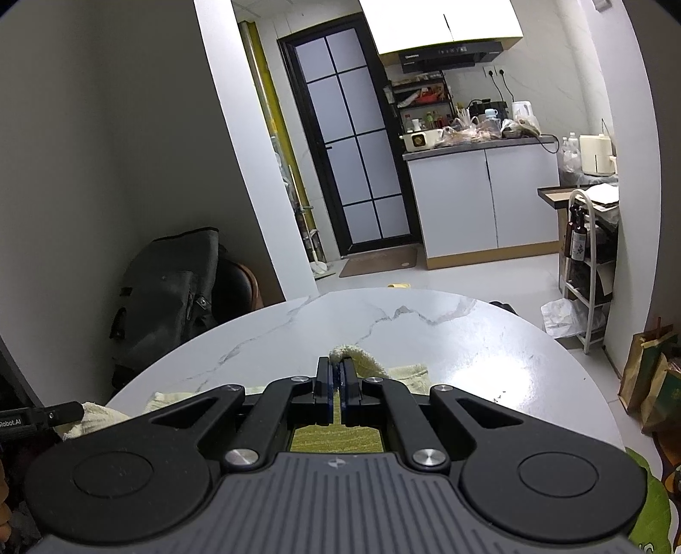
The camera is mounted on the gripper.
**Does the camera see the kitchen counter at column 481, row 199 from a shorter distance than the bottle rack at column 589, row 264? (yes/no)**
no

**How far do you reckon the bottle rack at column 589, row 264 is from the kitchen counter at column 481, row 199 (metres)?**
about 0.97 m

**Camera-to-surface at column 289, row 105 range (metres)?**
about 2.22 m

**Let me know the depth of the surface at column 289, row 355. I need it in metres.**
about 0.37 m

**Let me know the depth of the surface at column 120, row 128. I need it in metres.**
about 0.77 m

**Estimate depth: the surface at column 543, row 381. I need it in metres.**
about 0.22 m

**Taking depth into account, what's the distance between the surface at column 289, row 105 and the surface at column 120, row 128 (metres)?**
about 1.71 m

